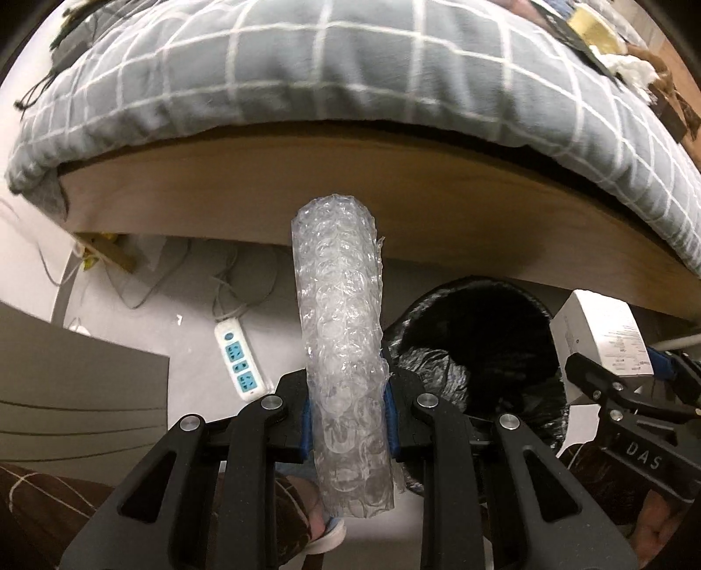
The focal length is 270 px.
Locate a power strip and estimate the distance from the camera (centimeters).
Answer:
(238,357), 49.1 centimeters

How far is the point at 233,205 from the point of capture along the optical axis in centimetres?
24.8

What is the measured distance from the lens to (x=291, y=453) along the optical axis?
63mm

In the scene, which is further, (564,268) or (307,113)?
(564,268)

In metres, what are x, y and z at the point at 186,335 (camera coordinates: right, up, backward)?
(-0.367, -0.107, -0.529)

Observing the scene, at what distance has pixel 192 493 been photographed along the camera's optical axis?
0.137ft

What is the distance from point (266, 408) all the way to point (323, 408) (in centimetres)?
1.9

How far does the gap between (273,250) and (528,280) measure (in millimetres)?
513

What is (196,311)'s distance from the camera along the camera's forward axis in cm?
54.7

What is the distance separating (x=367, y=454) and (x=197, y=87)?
0.20 meters

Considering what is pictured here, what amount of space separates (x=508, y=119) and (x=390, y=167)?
9.3 cm

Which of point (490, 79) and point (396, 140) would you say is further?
point (396, 140)

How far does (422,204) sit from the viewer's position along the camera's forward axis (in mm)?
213

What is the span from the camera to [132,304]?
55.3 centimetres

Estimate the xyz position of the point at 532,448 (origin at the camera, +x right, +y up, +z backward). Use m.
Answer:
(0.049, -0.043, -0.050)

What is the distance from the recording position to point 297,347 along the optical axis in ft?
1.74

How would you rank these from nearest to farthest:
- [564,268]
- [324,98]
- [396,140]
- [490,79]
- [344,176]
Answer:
[490,79] < [324,98] < [396,140] < [344,176] < [564,268]

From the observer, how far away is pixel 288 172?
0.20 meters
